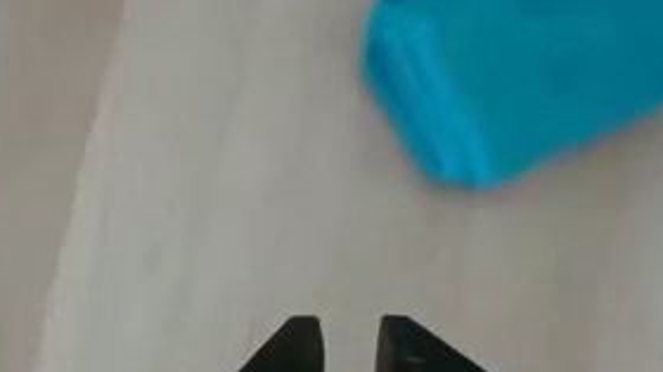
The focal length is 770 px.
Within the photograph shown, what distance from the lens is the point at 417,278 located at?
0.270 metres

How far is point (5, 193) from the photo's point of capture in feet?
0.872

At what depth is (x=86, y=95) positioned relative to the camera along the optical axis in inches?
10.83

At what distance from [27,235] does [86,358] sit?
0.048 meters

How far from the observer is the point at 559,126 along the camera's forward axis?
0.902 feet

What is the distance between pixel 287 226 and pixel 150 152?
5.6 cm

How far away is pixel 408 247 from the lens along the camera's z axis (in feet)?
0.892

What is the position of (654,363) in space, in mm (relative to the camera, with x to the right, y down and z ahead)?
(111, 62, 269)

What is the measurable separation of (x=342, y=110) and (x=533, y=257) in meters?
0.086

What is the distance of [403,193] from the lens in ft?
0.905

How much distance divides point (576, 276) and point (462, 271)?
0.132 ft

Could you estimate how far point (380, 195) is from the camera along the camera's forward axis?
0.902 feet

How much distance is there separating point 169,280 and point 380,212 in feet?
0.256

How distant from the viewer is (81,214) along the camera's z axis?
0.873 feet

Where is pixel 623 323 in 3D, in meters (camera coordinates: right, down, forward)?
(0.101, 0.048, 0.271)

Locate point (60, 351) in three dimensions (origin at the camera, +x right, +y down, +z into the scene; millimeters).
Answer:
(-94, 57, 256)

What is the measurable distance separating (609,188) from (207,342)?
0.153 meters

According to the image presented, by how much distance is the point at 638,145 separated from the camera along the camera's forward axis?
0.285m
